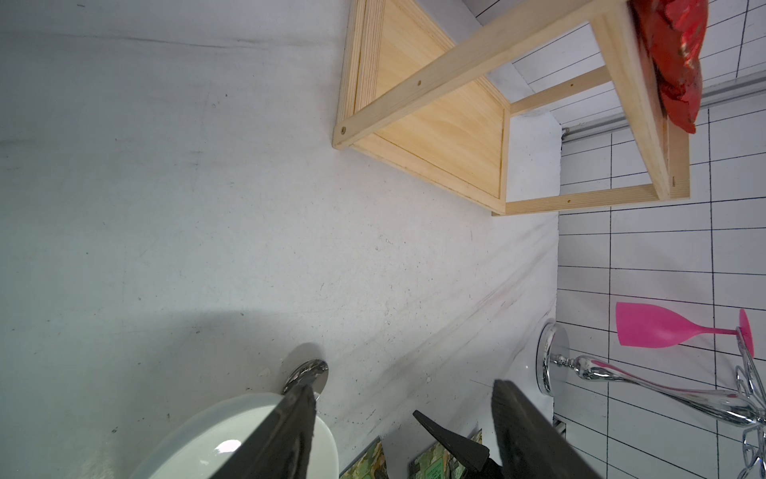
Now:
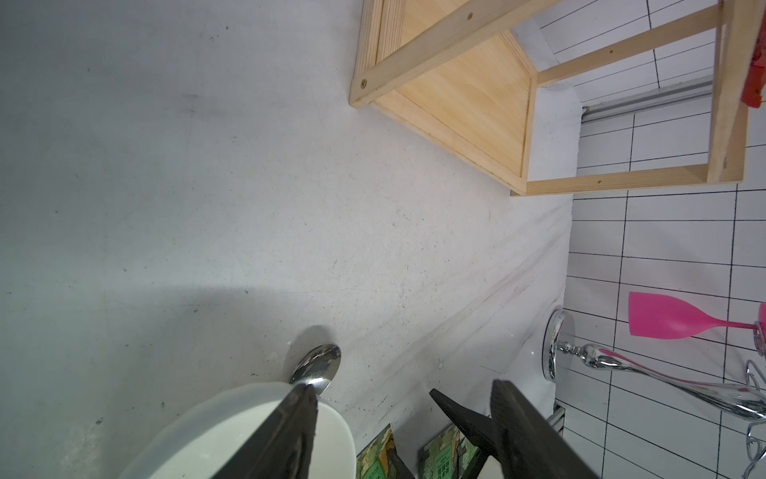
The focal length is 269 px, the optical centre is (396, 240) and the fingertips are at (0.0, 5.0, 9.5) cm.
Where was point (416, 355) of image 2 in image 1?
[403, 370]
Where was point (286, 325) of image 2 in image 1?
[278, 343]
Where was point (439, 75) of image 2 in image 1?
[413, 116]
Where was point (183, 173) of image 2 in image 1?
[189, 215]
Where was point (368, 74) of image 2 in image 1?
[347, 122]
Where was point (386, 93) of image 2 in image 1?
[363, 137]
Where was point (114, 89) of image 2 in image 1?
[134, 151]
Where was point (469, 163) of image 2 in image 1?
[446, 189]
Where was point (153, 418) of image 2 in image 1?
[159, 428]
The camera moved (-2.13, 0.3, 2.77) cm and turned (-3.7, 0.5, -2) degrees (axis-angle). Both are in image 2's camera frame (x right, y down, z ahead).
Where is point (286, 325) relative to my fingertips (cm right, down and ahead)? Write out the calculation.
Match in image 1: (278, 343)
Lens distortion: small, but non-square pixels can throw off triangulation
Depth by eye ~ 19.7 cm
Right of the camera ~ -8.0 cm
Down from the camera ~ 5.8 cm
From the fingertips = (right, down, depth) - fingertips = (-8.0, 5.8, 19.7) - (0.0, 5.0, 9.5) = (-8.0, 0.8, 10.2) cm
Would the fingertips close on that exact spot? no
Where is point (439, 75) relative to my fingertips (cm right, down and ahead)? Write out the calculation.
Match in image 1: (413, 116)
Lens distortion: small
Corrected for the turn = (413, 116) rotated by (3.7, -0.5, 2) degrees = (416, 95)
Parallax in x = 416 - 439 = -23 px
Pixels from centre = 416 - 396 = 20 px
Depth = (focal length * move right - pixels from centre * move ahead) / parallax = (269 * (-2.13) - 20 * 2.77) / (-23) = (-572.97 - 55.4) / (-23) = -628.37 / (-23) = 27.3 cm
Right of the camera ~ 4.4 cm
Down from the camera ~ -15.7 cm
From the fingertips = (right, down, depth) - fingertips = (4.4, -15.7, 27.3) - (0.0, 5.0, 9.5) = (4.4, -20.7, 17.8) cm
Would the fingertips close on that exact spot? no
